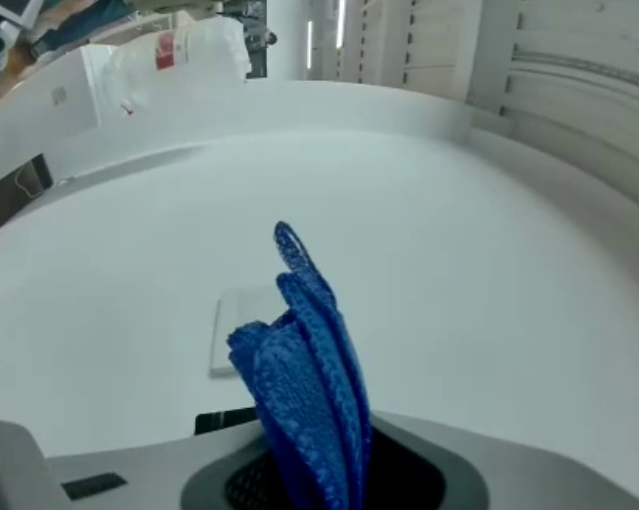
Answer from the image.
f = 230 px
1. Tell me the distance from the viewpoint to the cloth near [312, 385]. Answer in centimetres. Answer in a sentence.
In camera coordinates, the cloth near [312, 385] has a depth of 6.5 cm.
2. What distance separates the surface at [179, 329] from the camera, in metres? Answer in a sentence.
The distance between the lens and the surface at [179, 329] is 0.189 m.
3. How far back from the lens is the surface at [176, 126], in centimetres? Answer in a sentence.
From the lens, the surface at [176, 126] is about 102.8 cm away.
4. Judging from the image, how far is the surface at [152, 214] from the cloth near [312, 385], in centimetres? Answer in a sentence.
The surface at [152, 214] and the cloth near [312, 385] sit about 47.9 cm from each other.
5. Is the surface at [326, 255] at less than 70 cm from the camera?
Yes.
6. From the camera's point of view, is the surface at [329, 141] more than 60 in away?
No.
